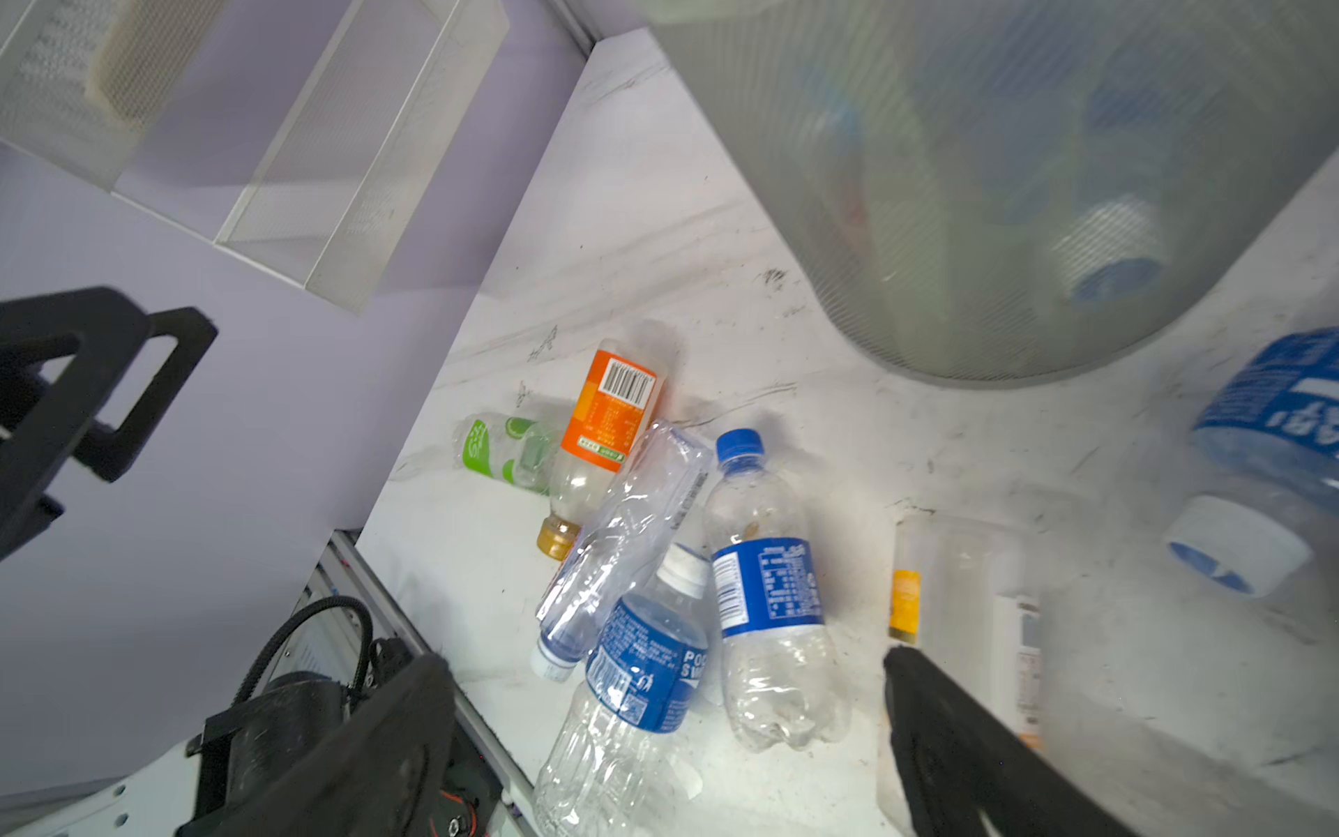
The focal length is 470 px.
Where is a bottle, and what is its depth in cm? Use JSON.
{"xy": [783, 684], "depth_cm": 22.3}
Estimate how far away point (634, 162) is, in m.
0.519
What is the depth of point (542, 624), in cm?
31.3
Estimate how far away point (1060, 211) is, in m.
0.138
